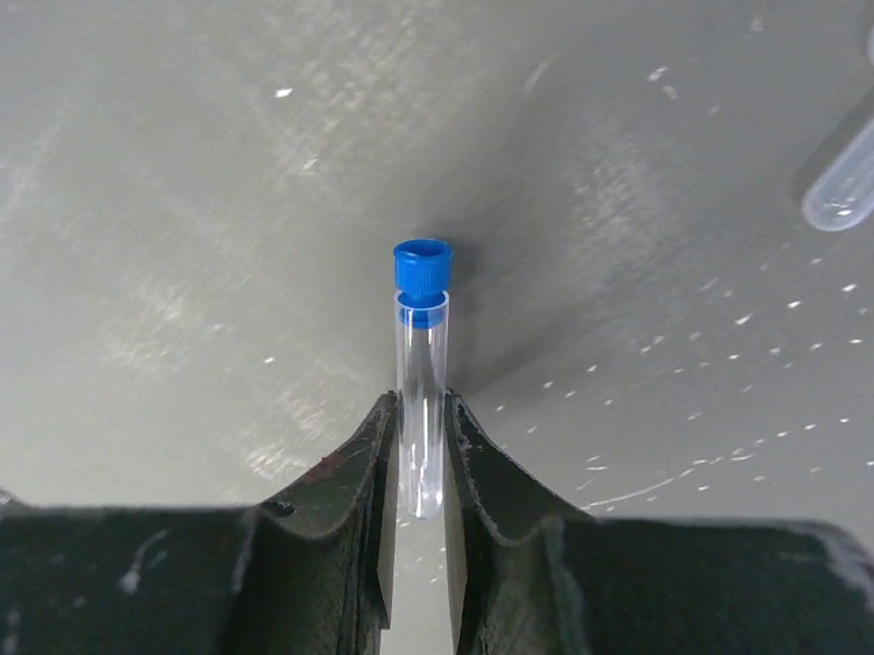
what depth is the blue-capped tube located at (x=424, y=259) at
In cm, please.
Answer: around 11.6 centimeters
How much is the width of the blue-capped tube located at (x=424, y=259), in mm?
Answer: around 13 millimeters
